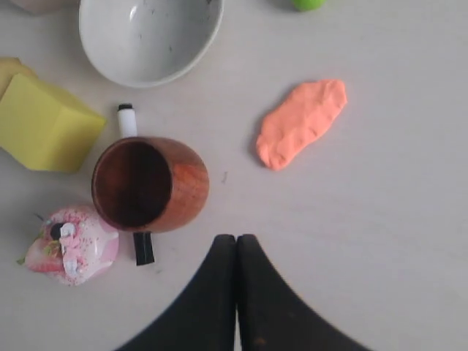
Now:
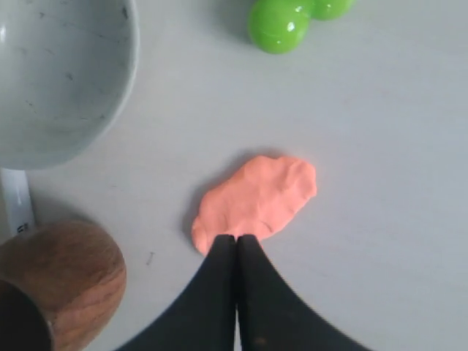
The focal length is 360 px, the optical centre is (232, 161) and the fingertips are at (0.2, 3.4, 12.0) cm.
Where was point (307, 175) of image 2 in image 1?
[339, 88]
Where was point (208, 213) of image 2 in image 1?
[267, 130]
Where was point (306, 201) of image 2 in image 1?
[340, 109]
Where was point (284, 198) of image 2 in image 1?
[324, 108]
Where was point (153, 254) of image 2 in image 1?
[226, 173]
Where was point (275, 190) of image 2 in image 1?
[316, 103]
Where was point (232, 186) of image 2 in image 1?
[284, 106]
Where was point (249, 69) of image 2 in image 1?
[292, 28]
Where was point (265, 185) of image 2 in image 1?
[309, 101]
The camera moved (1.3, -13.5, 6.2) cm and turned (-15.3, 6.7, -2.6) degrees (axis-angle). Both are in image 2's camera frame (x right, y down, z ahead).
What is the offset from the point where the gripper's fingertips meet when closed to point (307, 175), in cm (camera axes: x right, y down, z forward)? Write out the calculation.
Same point in image 1: (339, 88)
Lens distortion: small
Corrected for the turn = (339, 88) rotated by (15.3, -6.7, 2.6) degrees = (308, -12)
Parallax in y = -12 - 175 = -187 px
Pixels from centre = -12 - 161 = -173 px
Depth = (focal length * move down - pixels from centre * move ahead) / parallax = (360 * (-13.5) - (-173) * 6.2) / (-187) = (-4860 - (-1072.6)) / (-187) = -3787.4 / (-187) = 20.3 cm
Right of the camera = (x - centre x) * depth / focal length = (307 - 232) * 20.3 / 360 = 4.2 cm
Down from the camera = (y - centre y) * depth / focal length = (175 - 161) * 20.3 / 360 = 0.8 cm
From the fingertips = (right, down, depth) - fingertips = (4.2, 0.8, 20.3) - (0.2, 3.4, 12.0) = (4.0, -2.6, 8.3) cm
Between the fingers? no
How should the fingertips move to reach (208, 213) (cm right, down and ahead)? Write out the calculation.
Same point in image 1: (267, 130)
Lens distortion: small
Corrected for the turn = (267, 130) rotated by (15.3, -6.7, 2.6) degrees = (229, 30)
Parallax in y = 30 - 213 = -183 px
Pixels from centre = 30 - 161 = -131 px
Depth = (focal length * move down - pixels from centre * move ahead) / parallax = (360 * (-13.5) - (-131) * 6.2) / (-183) = (-4860 - (-812.2)) / (-183) = -4047.8 / (-183) = 22.1 cm
Right of the camera = (x - centre x) * depth / focal length = (208 - 232) * 22.1 / 360 = -1.5 cm
Down from the camera = (y - centre y) * depth / focal length = (213 - 161) * 22.1 / 360 = 3.2 cm
From the fingertips = (right, down, depth) - fingertips = (-1.5, 3.2, 22.1) - (0.2, 3.4, 12.0) = (-1.7, -0.2, 10.1) cm
Between the fingers? no
